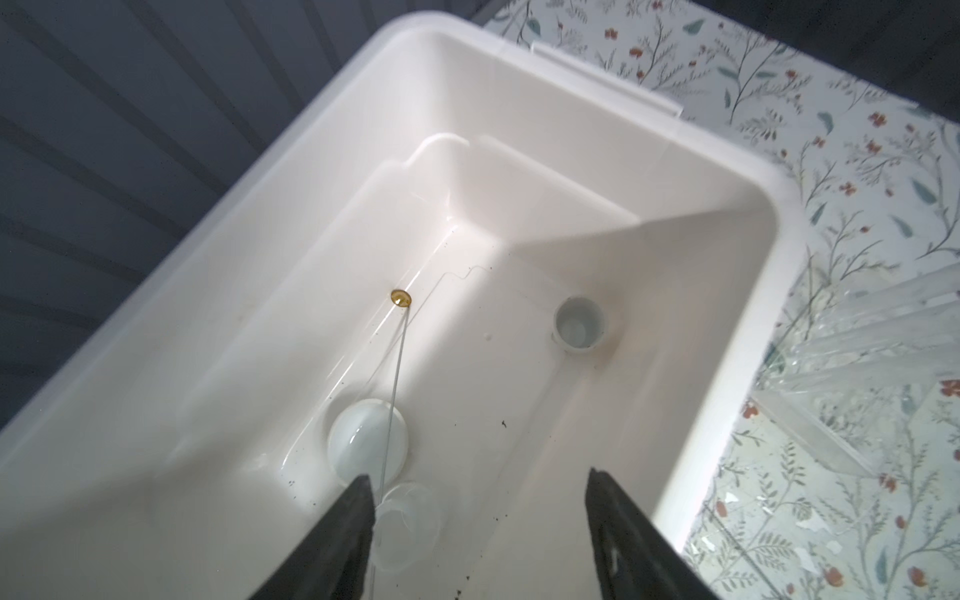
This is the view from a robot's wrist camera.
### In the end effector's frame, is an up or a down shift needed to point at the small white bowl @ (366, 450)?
down

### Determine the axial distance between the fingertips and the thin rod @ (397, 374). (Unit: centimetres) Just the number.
18.3

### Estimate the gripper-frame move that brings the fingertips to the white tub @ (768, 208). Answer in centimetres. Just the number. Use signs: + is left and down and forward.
(-12.8, -5.5, 8.6)

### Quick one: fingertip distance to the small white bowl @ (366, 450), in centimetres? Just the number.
21.5

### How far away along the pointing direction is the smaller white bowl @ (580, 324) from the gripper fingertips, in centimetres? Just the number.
19.8

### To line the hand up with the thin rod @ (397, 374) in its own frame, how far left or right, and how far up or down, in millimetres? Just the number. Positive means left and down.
(72, 104)

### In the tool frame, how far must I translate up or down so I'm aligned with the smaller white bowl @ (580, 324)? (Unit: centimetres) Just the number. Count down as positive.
6.6

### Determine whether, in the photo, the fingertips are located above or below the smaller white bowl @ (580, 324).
below

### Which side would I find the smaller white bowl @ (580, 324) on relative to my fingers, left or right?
right

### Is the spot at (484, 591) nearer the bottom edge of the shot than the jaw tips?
yes

